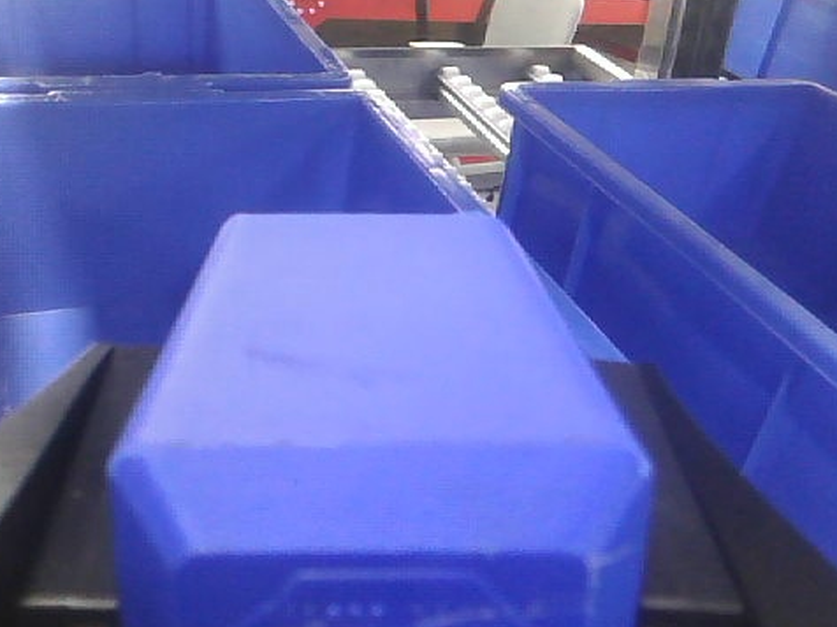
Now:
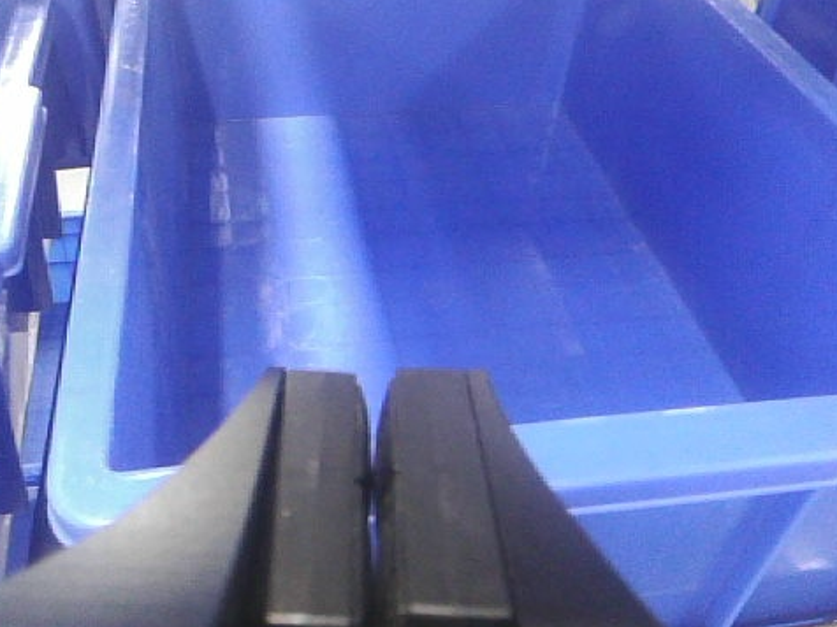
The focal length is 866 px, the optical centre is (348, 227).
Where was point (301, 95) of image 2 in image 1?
[52, 288]
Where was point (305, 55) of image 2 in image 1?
[56, 247]
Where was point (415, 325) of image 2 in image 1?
hidden
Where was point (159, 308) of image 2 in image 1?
out of view
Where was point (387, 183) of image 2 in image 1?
hidden
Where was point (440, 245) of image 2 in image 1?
hidden
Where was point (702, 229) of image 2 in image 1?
hidden
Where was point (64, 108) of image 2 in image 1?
out of view
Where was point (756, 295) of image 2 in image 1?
hidden
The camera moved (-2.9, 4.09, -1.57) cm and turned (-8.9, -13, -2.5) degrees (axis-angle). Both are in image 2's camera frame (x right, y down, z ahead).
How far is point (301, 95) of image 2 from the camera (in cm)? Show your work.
Match in image 1: (52, 288)
Lens distortion: small
With the camera's turn undone = (52, 288) rotated by (8.9, 13, 2.5) degrees = (260, 145)
Disparity in y = 145 − 95 = 50 px
Pixels from centre = 145 − 227 = -82 px
Depth = (focal length × move down − pixels from centre × move ahead) ÷ disparity = (866 × 4.09 − (-82) × (-1.57)) ÷ 50 = (3541.94 − 128.74) ÷ 50 = 3413.2 ÷ 50 = 68.3 cm
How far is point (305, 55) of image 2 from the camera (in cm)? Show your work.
Match in image 1: (56, 247)
Lens distortion: small
With the camera's turn undone = (56, 247) rotated by (8.9, 13, 2.5) degrees = (264, 105)
Disparity in y = 105 − 55 = 50 px
Pixels from centre = 105 − 227 = -122 px
Depth = (focal length × move down − pixels from centre × move ahead) ÷ disparity = (866 × 4.09 − (-122) × (-1.57)) ÷ 50 = (3541.94 − 191.54) ÷ 50 = 3350.4 ÷ 50 = 67.0 cm
